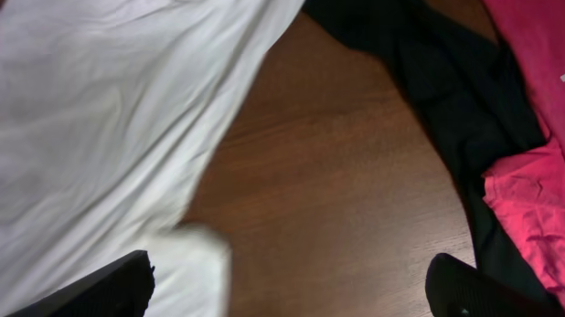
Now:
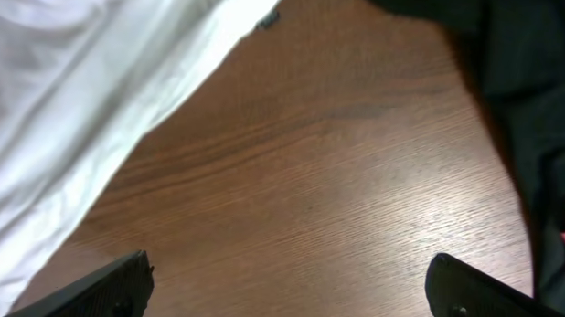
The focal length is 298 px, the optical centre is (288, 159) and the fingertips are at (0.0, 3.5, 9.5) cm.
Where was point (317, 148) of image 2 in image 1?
[307, 132]
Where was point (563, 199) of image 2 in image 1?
[475, 171]
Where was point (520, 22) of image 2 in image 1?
[423, 57]
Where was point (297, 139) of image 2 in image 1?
[294, 125]
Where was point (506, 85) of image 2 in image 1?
[423, 94]
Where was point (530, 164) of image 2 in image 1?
[451, 149]
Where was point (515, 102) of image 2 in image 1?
[431, 105]
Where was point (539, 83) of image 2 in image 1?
[443, 93]
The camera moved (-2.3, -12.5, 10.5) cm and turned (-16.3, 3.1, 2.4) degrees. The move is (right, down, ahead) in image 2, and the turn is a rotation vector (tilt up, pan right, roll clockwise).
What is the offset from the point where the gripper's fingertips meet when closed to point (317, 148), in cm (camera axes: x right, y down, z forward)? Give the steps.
Match in image 1: (307, 132)
Lens distortion: small
With the camera's turn undone = (307, 132) rotated by (16.3, -3.1, -2.4) degrees = (288, 41)
Parallax in y = 41 − 148 = -107 px
Pixels from centre = 41 − 159 = -118 px
Depth = (focal length × move down − pixels from centre × move ahead) ÷ parallax = (298 × (-12.5) − (-118) × 10.5) ÷ (-107) = (-3725 − (-1239)) ÷ (-107) = -2486 ÷ (-107) = 23.2 cm
Right of the camera = (x − centre x) × depth ÷ focal length = (317 − 288) × 23.2 ÷ 298 = 2.3 cm
Down from the camera = (y − centre y) × depth ÷ focal length = (148 − 159) × 23.2 ÷ 298 = -0.9 cm
Offset = (right, down, depth) − fingertips = (2.3, -0.9, 23.2) − (0.0, 3.5, 9.5) = (2.3, -4.4, 13.7) cm
Would closing now pinch that exact spot? no
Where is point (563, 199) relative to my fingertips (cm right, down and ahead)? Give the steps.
Match in image 1: (475, 171)
Lens distortion: small
With the camera's turn undone = (475, 171) rotated by (16.3, -3.1, -2.4) degrees = (457, 78)
Parallax in y = 78 − 199 = -121 px
Pixels from centre = 78 − 159 = -81 px
Depth = (focal length × move down − pixels from centre × move ahead) ÷ parallax = (298 × (-12.5) − (-81) × 10.5) ÷ (-121) = (-3725 − (-850.5)) ÷ (-121) = -2874.5 ÷ (-121) = 23.8 cm
Right of the camera ≈ 22.3 cm
Down from the camera ≈ 3.3 cm
Offset = (right, down, depth) − fingertips = (22.3, 3.3, 23.8) − (0.0, 3.5, 9.5) = (22.3, -0.2, 14.3) cm
Would closing now pinch that exact spot? no
